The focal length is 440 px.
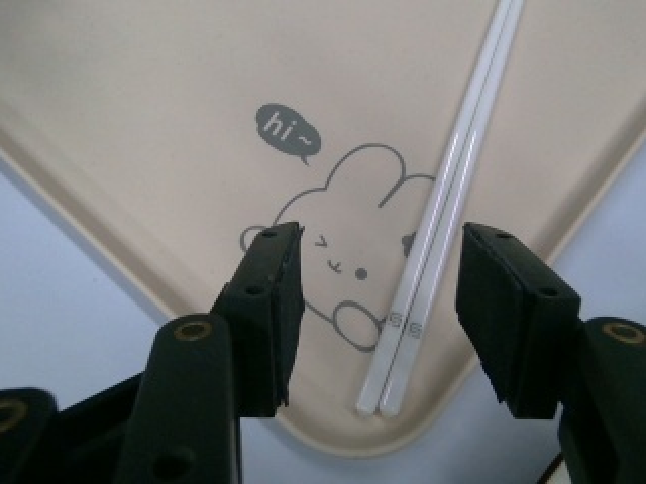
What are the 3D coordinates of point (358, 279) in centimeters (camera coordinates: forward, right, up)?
(16.7, 1.4, -1.4)

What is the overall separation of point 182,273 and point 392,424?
9.7 centimetres

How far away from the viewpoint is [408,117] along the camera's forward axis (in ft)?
0.595

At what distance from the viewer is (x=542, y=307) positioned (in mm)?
72

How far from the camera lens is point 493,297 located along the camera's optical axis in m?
0.086

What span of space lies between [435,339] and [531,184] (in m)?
0.073

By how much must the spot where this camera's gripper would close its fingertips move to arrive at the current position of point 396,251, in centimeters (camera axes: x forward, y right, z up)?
(5.6, 1.5, 0.5)

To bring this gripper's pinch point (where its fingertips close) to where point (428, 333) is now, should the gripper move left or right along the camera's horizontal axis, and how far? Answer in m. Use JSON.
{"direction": "right", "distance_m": 0.025}

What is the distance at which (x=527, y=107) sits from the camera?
0.178 m

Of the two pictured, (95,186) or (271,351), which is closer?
(271,351)

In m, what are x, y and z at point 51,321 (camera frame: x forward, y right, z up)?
(0.176, -0.107, -0.031)

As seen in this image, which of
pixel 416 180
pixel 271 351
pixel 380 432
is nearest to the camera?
pixel 271 351

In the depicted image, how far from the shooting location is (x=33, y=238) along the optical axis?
18.4 centimetres

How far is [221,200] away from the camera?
0.180 m

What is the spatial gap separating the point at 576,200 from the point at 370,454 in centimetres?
12.2

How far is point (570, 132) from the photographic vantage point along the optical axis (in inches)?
6.86

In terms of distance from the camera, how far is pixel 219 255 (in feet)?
0.573

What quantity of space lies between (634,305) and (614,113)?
3.10 inches

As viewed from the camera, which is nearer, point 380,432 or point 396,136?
point 380,432

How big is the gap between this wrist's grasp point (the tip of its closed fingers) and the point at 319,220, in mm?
66

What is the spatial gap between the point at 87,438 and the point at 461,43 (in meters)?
0.193

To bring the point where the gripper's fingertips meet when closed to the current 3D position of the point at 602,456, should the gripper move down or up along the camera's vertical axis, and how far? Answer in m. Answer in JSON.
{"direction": "down", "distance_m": 0.022}

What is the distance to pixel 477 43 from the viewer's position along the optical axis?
0.615ft

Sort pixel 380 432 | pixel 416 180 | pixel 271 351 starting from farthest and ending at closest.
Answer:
pixel 416 180 → pixel 380 432 → pixel 271 351

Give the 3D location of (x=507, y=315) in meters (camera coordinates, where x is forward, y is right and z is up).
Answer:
(0.080, 0.034, -0.014)

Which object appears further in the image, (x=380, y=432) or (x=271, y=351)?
(x=380, y=432)

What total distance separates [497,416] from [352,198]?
0.319ft
